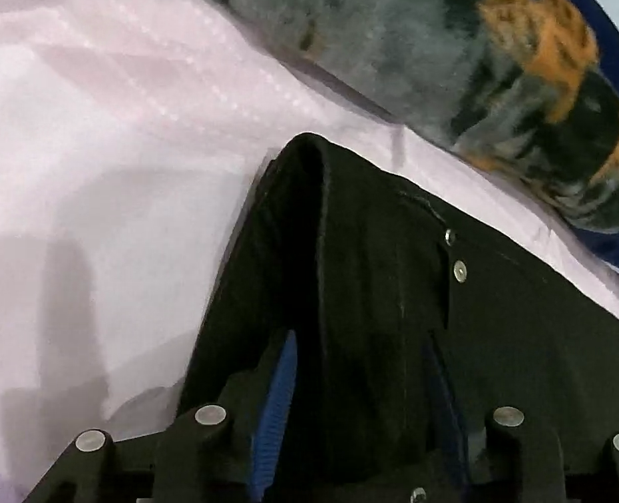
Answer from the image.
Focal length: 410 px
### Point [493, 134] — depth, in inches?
7.5 in

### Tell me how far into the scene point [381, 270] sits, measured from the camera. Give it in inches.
5.6 in

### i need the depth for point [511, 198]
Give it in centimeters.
24.0 cm

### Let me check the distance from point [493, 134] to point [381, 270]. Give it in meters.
0.107 m

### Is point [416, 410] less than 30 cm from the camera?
yes

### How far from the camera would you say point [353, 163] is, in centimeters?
14.2 cm

